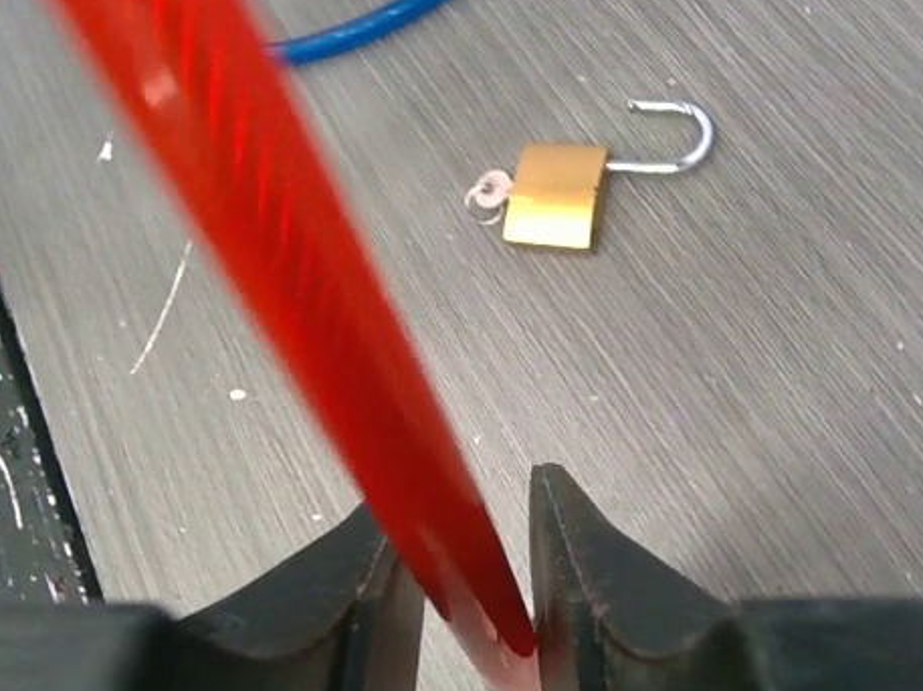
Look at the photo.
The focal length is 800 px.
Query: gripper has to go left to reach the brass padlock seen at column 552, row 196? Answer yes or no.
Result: No
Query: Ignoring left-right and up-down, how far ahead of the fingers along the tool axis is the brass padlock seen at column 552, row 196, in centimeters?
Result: Approx. 20.1 cm
